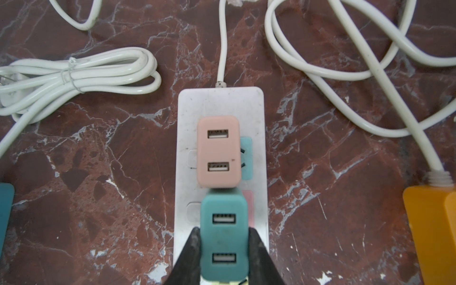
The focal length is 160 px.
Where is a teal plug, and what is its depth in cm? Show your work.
Location: (224, 263)
Endpoints: (200, 235), (248, 235)
Size in pixels = 248 − 200 = 48 px
Real size ≈ 2.4 cm
Depth = focal length × real size / size in pixels = 160 × 2.4 / 48 = 8.0 cm
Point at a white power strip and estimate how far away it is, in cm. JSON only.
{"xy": [239, 102], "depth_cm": 14.4}
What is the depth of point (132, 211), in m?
0.17
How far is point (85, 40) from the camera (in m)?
0.20
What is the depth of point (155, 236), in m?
0.16
